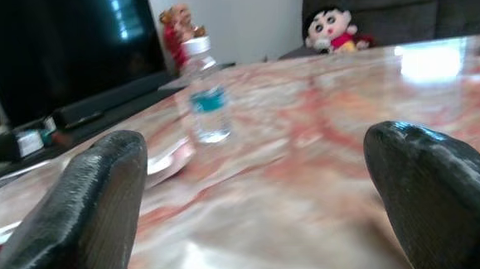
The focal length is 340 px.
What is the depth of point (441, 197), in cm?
6.6
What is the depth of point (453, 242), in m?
0.064
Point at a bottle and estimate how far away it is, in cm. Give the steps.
Position in the image: (208, 98)
Endpoints: (195, 38), (217, 141)
Apparent size = sqrt((217 - 195)^2 + (141 - 38)^2) = 105 px
Real size: about 13.5 cm
Depth = focal length * real size / apparent size = 340 * 13.5 / 105 = 43.7 cm
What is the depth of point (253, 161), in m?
0.376
